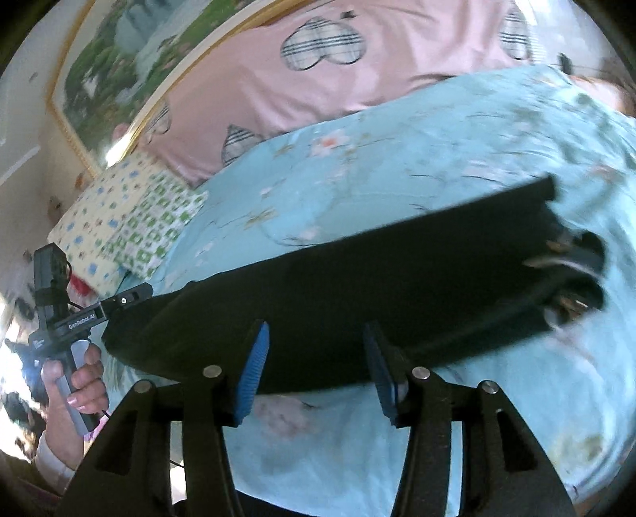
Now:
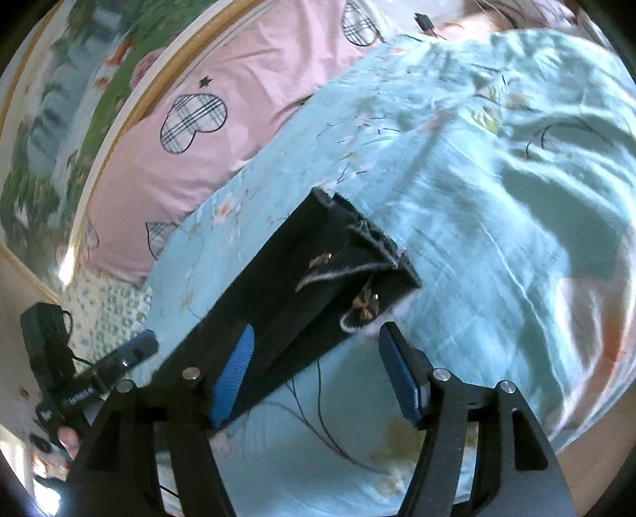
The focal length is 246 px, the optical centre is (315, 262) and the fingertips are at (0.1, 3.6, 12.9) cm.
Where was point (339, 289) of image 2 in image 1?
[562, 284]
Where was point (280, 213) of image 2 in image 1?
[427, 171]
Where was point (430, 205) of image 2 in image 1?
[607, 245]
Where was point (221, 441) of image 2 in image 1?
[289, 408]
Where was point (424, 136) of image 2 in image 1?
[600, 182]
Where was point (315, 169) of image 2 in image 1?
[472, 147]
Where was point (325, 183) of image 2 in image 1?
[490, 167]
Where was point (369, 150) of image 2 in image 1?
[536, 159]
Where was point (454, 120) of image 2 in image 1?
[624, 184]
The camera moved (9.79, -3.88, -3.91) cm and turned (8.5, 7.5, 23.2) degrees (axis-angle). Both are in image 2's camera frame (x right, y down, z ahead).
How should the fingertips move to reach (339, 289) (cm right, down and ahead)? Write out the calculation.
Same point in image 1: (562, 284)
Lens distortion: too large to triangulate
Depth ≈ 13.0 cm
Right of the camera = (x - centre x) · depth / focal length = (339 - 315) · 13.0 / 246 = 1.3 cm
Down from the camera = (y - centre y) · depth / focal length = (289 - 262) · 13.0 / 246 = 1.4 cm
Offset = (right, down, depth) - fingertips = (1.3, 1.4, 13.0) - (0.1, 3.6, 12.9) = (1.2, -2.2, 0.1) cm
Would the fingertips close on that exact spot? no
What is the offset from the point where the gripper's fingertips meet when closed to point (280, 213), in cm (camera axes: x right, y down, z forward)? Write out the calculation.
Same point in image 1: (427, 171)
Lens distortion: too large to triangulate
Depth ≈ 32.1 cm
Right of the camera ≈ -4.8 cm
Down from the camera ≈ -6.6 cm
Offset = (right, down, depth) - fingertips = (-4.8, -6.6, 32.1) - (0.1, 3.6, 12.9) = (-4.9, -10.2, 19.2) cm
Would the fingertips close on that exact spot? no
